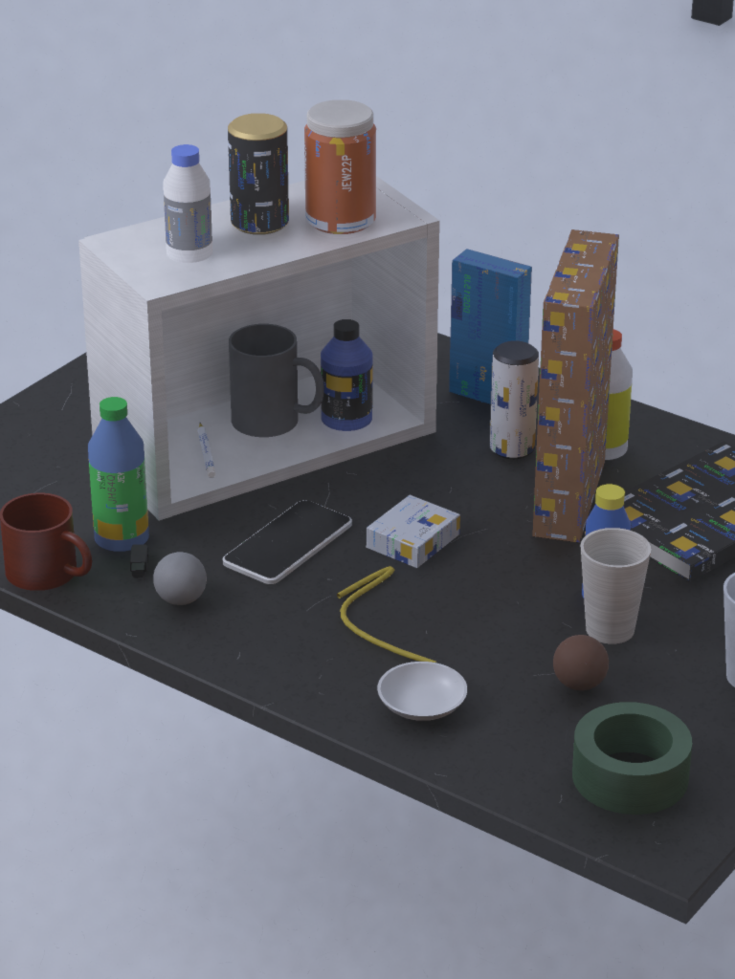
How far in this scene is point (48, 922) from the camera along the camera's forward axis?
126.87 inches

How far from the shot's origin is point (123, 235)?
272.6 cm

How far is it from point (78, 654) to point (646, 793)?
1.584 metres

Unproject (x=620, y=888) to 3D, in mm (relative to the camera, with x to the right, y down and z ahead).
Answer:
(235, 372, 2263)

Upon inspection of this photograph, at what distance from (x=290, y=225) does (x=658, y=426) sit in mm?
520

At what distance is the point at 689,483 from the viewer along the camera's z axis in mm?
2774

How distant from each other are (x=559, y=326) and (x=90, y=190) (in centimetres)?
267.9

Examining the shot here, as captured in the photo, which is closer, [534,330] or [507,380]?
[507,380]

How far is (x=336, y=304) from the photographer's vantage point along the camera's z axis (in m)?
2.955

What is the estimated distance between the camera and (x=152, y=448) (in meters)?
2.701

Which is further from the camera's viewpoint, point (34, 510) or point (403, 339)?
point (403, 339)

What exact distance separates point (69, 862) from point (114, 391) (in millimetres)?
851

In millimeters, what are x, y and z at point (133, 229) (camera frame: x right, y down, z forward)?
(-263, -292, 2738)

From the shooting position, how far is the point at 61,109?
5.443 meters

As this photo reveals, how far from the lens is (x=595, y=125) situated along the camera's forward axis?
5.372 metres

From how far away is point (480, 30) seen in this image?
5.838m
